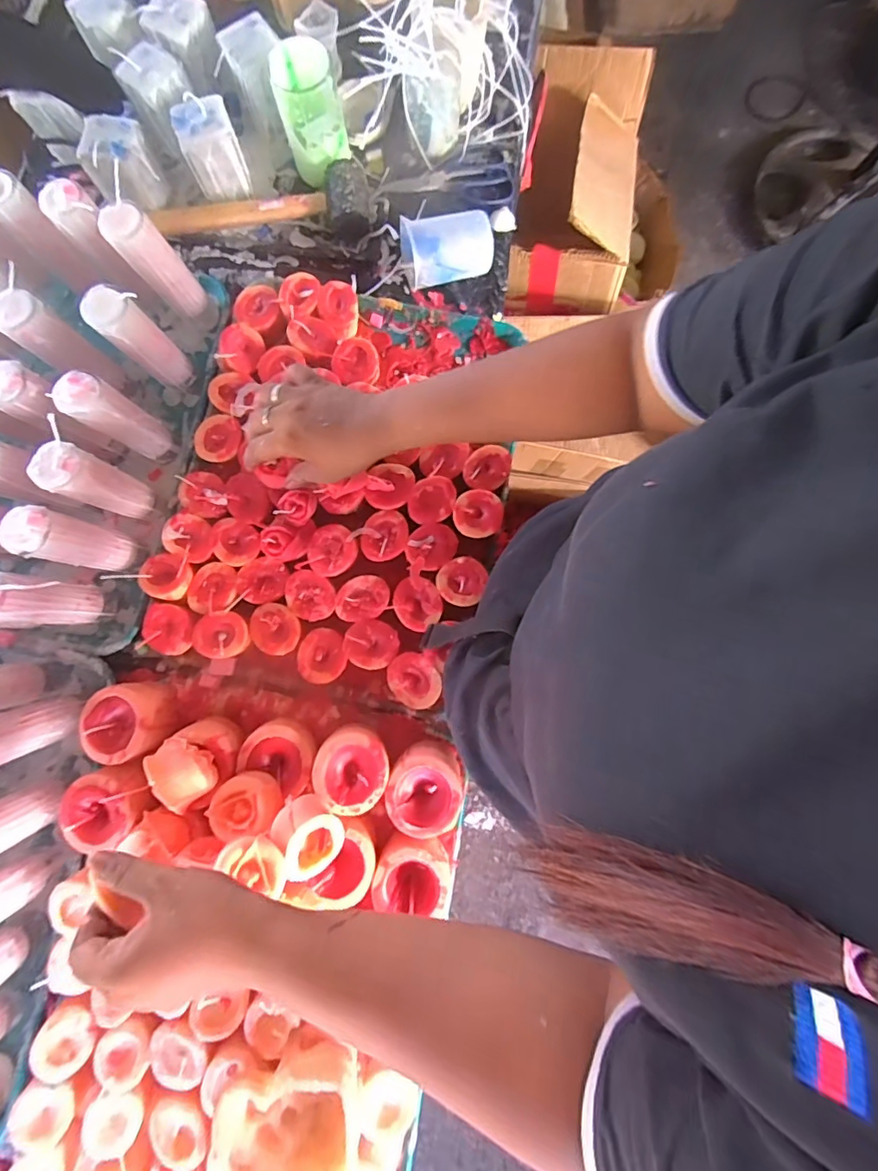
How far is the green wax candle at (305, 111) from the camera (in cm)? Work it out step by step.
Edges: (282, 39), (322, 186)
True size ≈ 17.2 cm
Size in pixels = √((322 − 282)² + (186 − 39)²) = 152 px
Focal length ≈ 520 px
Depth = focal length × true size ÷ size in pixels = 520 × 17.2 ÷ 152 = 58.8 cm
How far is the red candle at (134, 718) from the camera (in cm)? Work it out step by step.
Edges: (77, 725), (177, 725)
True size ≈ 9.7 cm
Size in pixels = 177 − 77 = 100 px
Depth = focal length × true size ÷ size in pixels = 520 × 9.7 ÷ 100 = 50.4 cm
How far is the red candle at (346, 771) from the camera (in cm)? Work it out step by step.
Edges: (351, 725), (351, 817)
True size ≈ 8.7 cm
Size in pixels = 817 − 725 = 92 px
Depth = focal length × true size ÷ size in pixels = 520 × 8.7 ÷ 92 = 49.2 cm
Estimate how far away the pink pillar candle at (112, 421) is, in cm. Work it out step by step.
Edges: (53, 385), (174, 449)
True size ≈ 13.3 cm
Size in pixels = √((174 − 53)² + (449 − 385)²) = 137 px
Depth = focal length × true size ÷ size in pixels = 520 × 13.3 ÷ 137 = 50.5 cm
